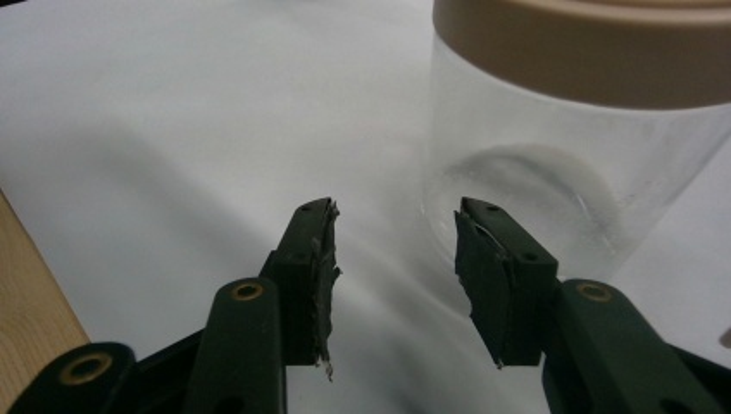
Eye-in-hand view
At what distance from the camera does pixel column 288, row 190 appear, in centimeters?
17.0 centimeters
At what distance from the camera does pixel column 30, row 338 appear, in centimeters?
13.0 centimeters
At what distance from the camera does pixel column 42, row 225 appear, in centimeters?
16.4 centimeters
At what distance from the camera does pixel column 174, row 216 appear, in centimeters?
16.3 centimeters
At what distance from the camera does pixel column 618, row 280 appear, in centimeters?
13.3 centimeters
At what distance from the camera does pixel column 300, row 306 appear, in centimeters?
7.4 centimeters
